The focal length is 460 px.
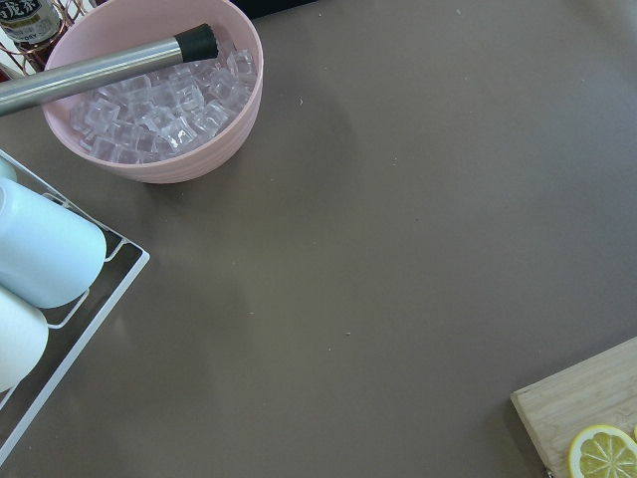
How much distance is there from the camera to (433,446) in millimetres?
378

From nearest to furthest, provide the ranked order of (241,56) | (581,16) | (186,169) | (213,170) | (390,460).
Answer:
1. (390,460)
2. (186,169)
3. (241,56)
4. (213,170)
5. (581,16)

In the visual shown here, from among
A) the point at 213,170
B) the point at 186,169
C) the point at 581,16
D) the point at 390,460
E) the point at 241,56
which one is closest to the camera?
the point at 390,460

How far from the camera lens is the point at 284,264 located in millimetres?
439

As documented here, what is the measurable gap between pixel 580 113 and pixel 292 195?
312 millimetres

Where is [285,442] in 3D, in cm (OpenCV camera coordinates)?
(-2.8, 16.7, 38.5)

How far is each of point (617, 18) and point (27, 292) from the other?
2.120 ft

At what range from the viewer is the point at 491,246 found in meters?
0.435

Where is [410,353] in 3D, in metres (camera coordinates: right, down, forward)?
(0.080, 0.097, 0.405)

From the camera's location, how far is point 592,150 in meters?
0.464

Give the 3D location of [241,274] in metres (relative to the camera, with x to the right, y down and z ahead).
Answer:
(-0.073, 0.031, 0.438)

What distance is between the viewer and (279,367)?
40.6cm

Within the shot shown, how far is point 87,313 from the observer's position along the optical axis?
0.431 meters

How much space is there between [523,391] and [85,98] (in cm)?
46.4

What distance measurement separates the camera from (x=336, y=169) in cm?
47.1

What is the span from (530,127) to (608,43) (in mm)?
147

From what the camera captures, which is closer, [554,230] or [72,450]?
[72,450]

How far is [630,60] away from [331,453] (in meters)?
0.509

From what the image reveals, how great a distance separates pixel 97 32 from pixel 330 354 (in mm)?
375

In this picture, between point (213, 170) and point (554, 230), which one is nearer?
point (554, 230)

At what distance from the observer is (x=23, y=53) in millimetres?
521

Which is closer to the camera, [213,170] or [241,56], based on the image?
[241,56]

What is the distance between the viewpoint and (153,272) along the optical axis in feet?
1.454
